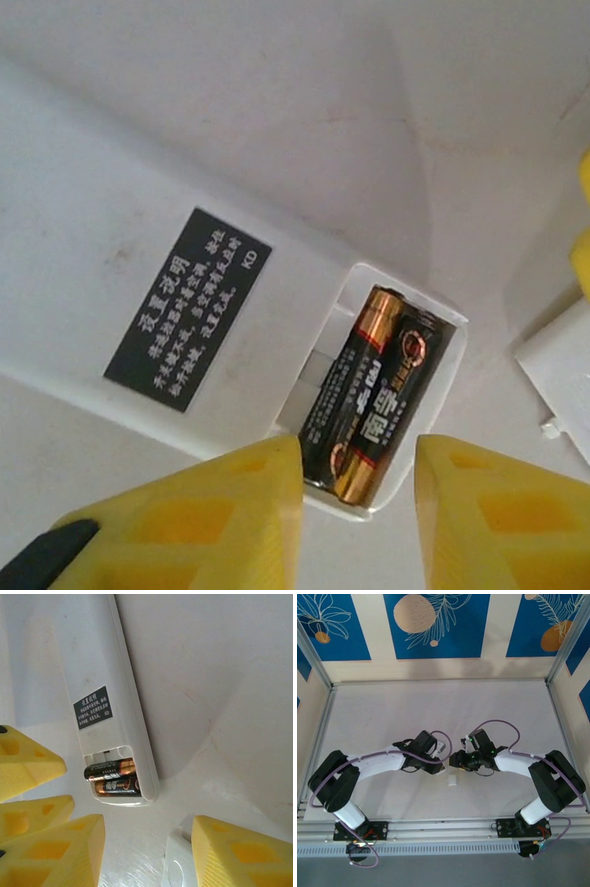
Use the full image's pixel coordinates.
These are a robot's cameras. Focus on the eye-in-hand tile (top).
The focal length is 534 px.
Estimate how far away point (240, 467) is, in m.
0.078
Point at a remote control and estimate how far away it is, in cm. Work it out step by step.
Position in the image: (66, 240)
Edges: (83, 409), (204, 169)
Span in the image = sqrt((204 - 83)^2 + (409 - 169)^2) = 269 px
Physical span: about 5.2 cm
Distance from the camera = focal length * physical span / span in the image = 534 * 5.2 / 269 = 10.3 cm
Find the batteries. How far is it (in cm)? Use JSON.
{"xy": [382, 388], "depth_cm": 11.7}
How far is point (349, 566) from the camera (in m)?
0.132
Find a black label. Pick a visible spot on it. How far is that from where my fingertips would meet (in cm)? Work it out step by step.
Where the fingertips would meet: pixel (359, 462), depth: about 9.4 cm
Black label: pixel (188, 310), depth: about 10.4 cm
Forward = object depth - fingertip depth = 10.4 - 9.4 = 1.0 cm
Right of the fingertips: about -3.3 cm
Down from the fingertips: about -2.6 cm
Total distance = sqrt(forward^2 + right^2 + down^2) = sqrt(1.0^2 + (-3.3)^2 + (-2.6)^2) = 4.3 cm
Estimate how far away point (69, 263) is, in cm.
9.9
